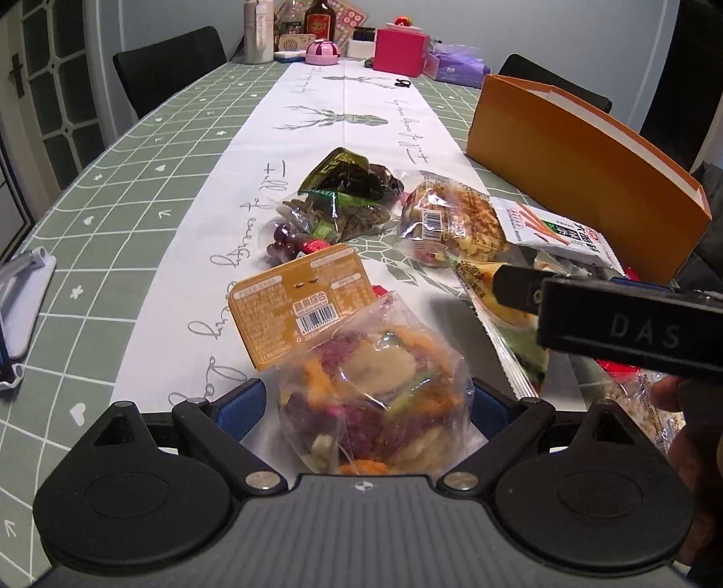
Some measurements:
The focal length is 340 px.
Of point column 424, row 49 and point column 233, row 53, the camera is closer to point column 424, row 49.
Measured point to point, point column 219, row 42 and point column 424, row 49 are 58.2cm apart.
The Euclidean distance from point column 278, row 340 to point column 367, row 52 measures 99.4cm.
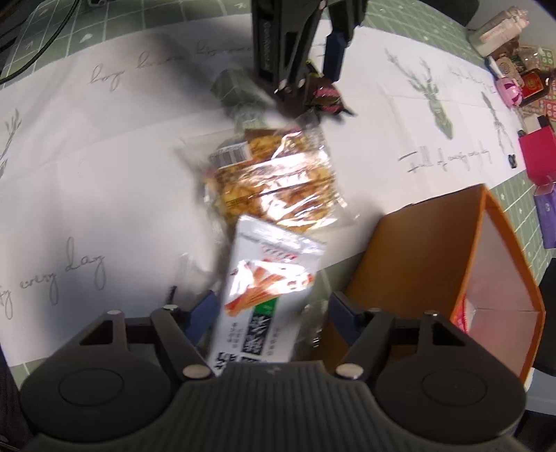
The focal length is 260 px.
Of point column 228, row 304 and point column 328, row 441, the camera is closer to point column 328, row 441.
Measured point to point, point column 182, row 226 and point column 127, row 88 are 14.1cm apart.
The Euclidean distance from point column 285, row 260 to point column 328, row 441 measures 13.7cm.
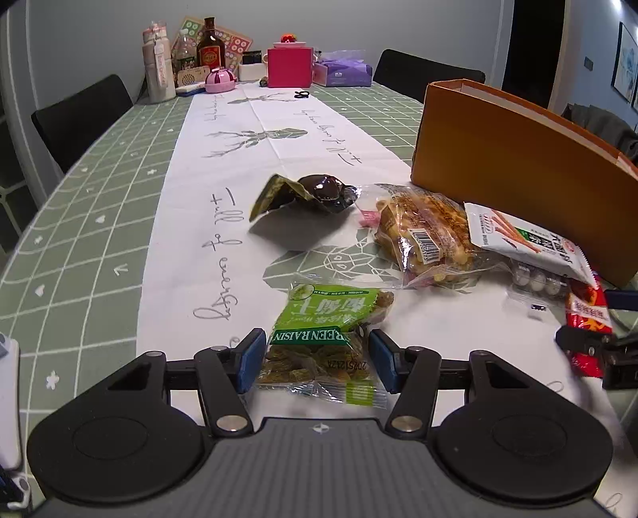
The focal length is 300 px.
Of point column 272, row 407 and point column 351, row 230, the camera is closer to point column 272, row 407.
Measured point to point, point column 105, row 136 and point column 362, row 407 are 68.4cm apart.
The Euclidean distance from point column 351, row 230 to point column 536, row 189 measures 18.6cm.
